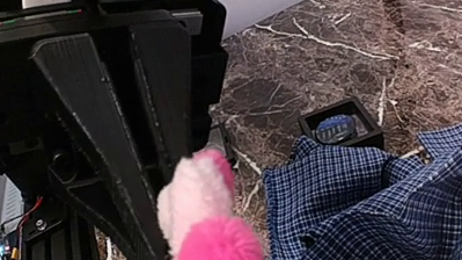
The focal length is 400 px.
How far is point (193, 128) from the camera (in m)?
0.157
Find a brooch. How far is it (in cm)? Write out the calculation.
Position in the image: (337, 129)
Edges: (315, 130), (356, 130)
Size in the image = 356 - 315 = 41 px
Physical size ≈ 4.1 cm
Distance = focal length · physical size / size in the image = 400 · 4.1 / 41 = 40.0 cm
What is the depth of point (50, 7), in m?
0.124
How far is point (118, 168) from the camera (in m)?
0.096
